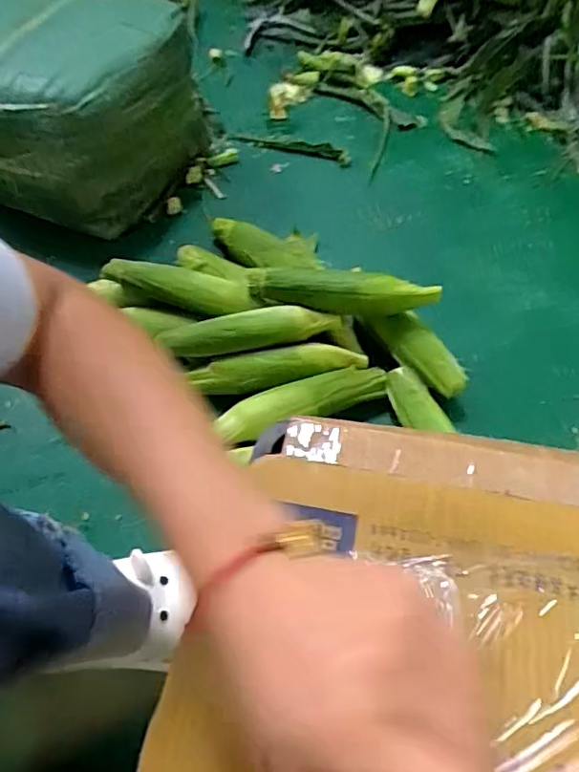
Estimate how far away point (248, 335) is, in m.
0.735
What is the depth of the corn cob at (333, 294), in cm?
74.4
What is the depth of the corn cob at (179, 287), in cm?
79.5
